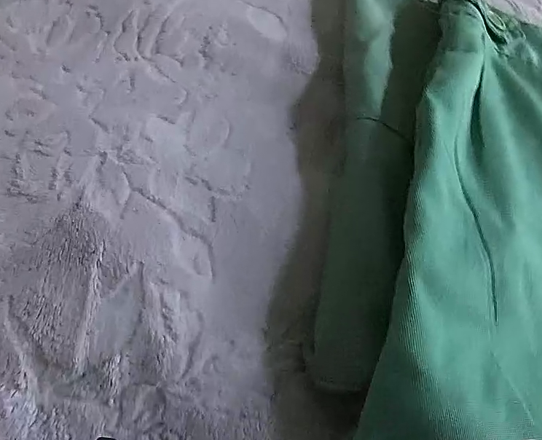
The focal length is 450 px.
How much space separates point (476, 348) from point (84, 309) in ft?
0.414

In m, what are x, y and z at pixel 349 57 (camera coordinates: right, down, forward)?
(0.032, -0.073, 0.187)

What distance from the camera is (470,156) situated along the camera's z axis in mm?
174

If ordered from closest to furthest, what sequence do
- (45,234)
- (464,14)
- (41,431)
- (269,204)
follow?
(41,431) < (45,234) < (269,204) < (464,14)

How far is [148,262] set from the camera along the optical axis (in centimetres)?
13.7

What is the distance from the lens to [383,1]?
0.210 metres

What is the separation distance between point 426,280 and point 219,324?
2.66 inches

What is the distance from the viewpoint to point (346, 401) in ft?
0.439

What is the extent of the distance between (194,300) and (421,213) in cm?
8.1

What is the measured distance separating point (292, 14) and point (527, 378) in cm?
19.1

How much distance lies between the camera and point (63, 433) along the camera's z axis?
0.361 feet

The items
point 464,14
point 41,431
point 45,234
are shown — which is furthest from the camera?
point 464,14

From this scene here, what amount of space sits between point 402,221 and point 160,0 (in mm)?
146

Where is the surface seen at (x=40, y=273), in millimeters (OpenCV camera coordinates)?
(-73, 14, 127)

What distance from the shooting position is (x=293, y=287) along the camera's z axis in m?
0.146

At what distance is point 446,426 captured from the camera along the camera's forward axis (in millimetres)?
117

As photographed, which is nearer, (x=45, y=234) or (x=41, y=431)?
(x=41, y=431)

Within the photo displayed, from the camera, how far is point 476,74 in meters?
0.194

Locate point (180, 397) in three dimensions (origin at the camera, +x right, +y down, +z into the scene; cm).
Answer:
(-2.8, 5.1, 12.3)

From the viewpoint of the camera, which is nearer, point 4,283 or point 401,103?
point 4,283

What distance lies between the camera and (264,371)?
13.2 centimetres

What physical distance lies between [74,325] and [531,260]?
0.170 metres

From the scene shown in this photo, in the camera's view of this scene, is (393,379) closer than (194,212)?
Yes
